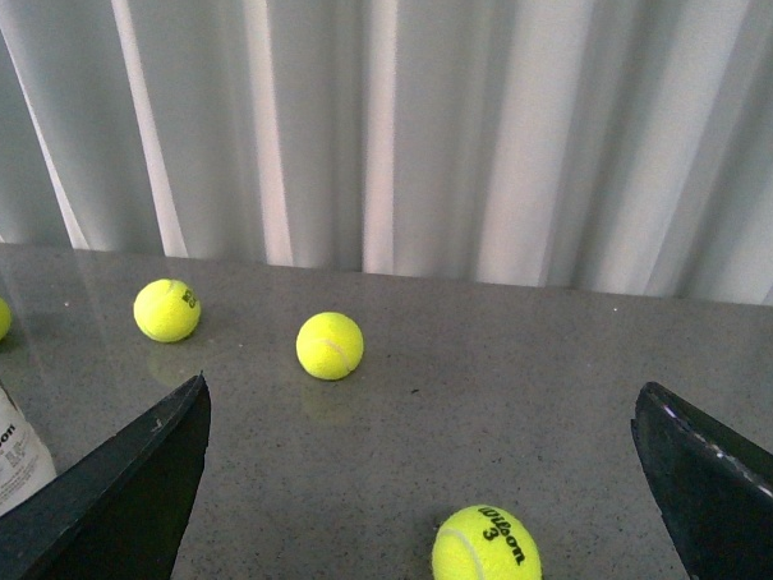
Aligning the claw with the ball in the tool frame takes 6.0 centimetres to the right and 21.7 centimetres down.
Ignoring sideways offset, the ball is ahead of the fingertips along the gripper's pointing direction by 10.5 centimetres.
